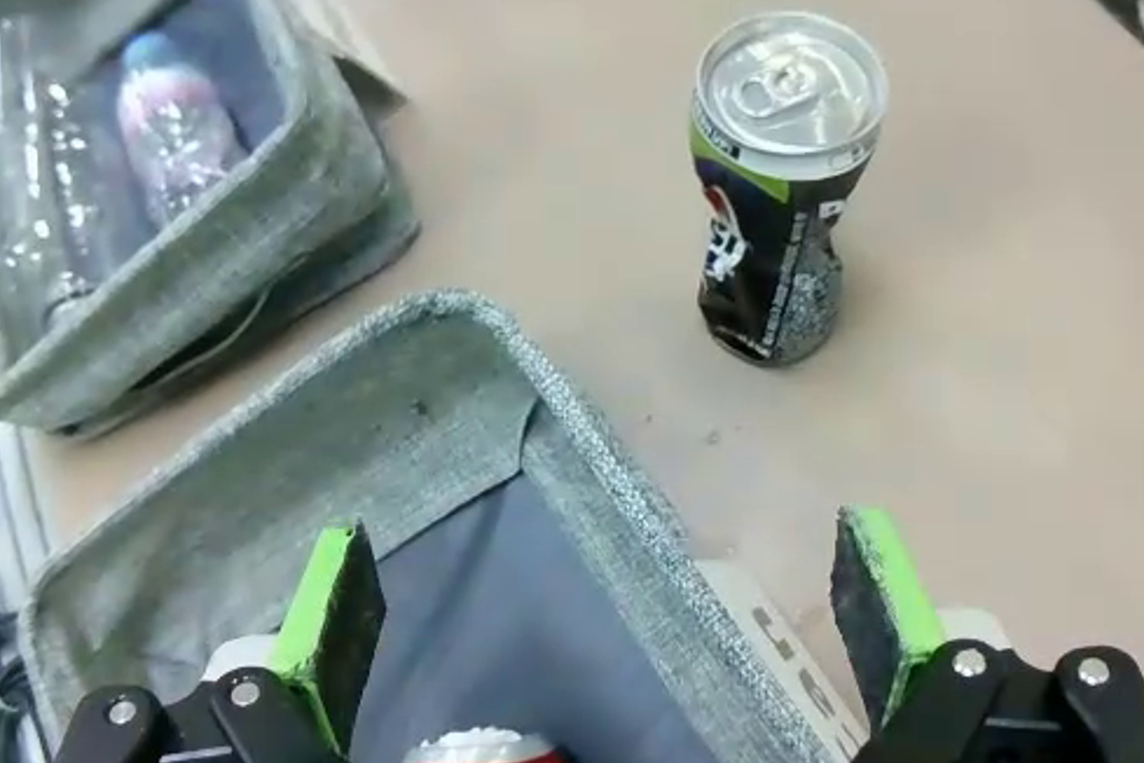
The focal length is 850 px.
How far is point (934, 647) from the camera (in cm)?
9.9
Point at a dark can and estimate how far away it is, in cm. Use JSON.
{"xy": [791, 87], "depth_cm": 22.7}
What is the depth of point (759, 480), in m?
0.312
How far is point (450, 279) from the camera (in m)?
0.371
